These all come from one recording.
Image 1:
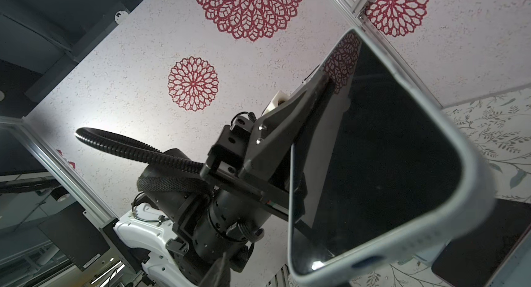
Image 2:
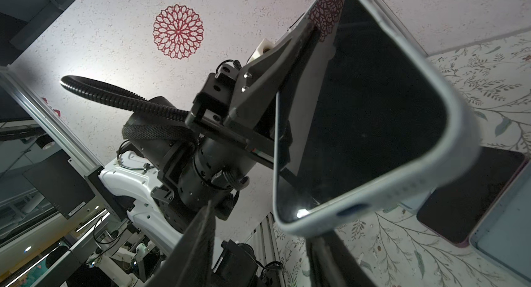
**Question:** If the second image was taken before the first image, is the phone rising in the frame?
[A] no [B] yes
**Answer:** A

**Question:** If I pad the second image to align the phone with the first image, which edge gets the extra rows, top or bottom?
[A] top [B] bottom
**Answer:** A

